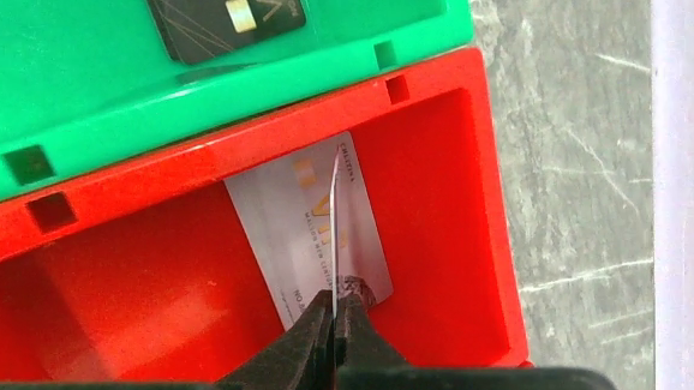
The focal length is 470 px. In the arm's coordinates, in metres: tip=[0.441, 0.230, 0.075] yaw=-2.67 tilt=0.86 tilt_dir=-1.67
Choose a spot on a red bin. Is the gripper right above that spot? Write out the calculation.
Red bin: at (121, 285)
Where the gripper would land: (273, 259)
Offset right in the image: about -0.059 m
Offset up in the image: about -0.004 m
Image right, in the arm's axes = (cos(yaw), sin(yaw)) = (cos(-2.67), sin(-2.67)) = (-0.891, -0.454)
Image up, in the arm's axes = (-sin(yaw), cos(yaw)) = (0.454, -0.891)
Move = offset right * image right + offset up * image up = -0.059 * (-0.891, -0.454) + (-0.004) * (0.454, -0.891) = (0.051, 0.030) m
New position = tip + move = (0.441, 0.230) + (0.051, 0.030) = (0.492, 0.260) m
Length of the move = sqrt(0.051^2 + 0.030^2) = 0.059 m
Lined up (within 0.02 m)? 0.059 >= 0.02, so no
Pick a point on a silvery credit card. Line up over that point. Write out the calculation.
Silvery credit card: at (289, 241)
Where the gripper would land: (273, 259)
Offset right in the image: about 0.007 m
Offset up in the image: about 0.008 m
Image right, in the arm's axes = (cos(yaw), sin(yaw)) = (cos(-2.67), sin(-2.67)) = (-0.891, -0.454)
Image up, in the arm's axes = (-sin(yaw), cos(yaw)) = (0.454, -0.891)
Move = offset right * image right + offset up * image up = 0.007 * (-0.891, -0.454) + 0.008 * (0.454, -0.891) = (-0.003, -0.010) m
New position = tip + move = (0.441, 0.230) + (-0.003, -0.010) = (0.438, 0.220) m
Length of the move = sqrt((-0.003)^2 + (-0.010)^2) = 0.010 m
Lined up before moving (within 0.02 m)? 0.010 < 0.02, so yes
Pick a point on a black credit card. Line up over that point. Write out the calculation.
Black credit card: at (219, 5)
Where the gripper would land: (273, 259)
Offset right in the image: about -0.018 m
Offset up in the image: about 0.098 m
Image right, in the arm's axes = (cos(yaw), sin(yaw)) = (cos(-2.67), sin(-2.67)) = (-0.891, -0.454)
Image up, in the arm's axes = (-sin(yaw), cos(yaw)) = (0.454, -0.891)
Move = offset right * image right + offset up * image up = -0.018 * (-0.891, -0.454) + 0.098 * (0.454, -0.891) = (0.061, -0.079) m
New position = tip + move = (0.441, 0.230) + (0.061, -0.079) = (0.502, 0.151) m
Length of the move = sqrt(0.061^2 + (-0.079)^2) = 0.100 m
Lined up before moving (within 0.02 m)? 0.100 >= 0.02, so no
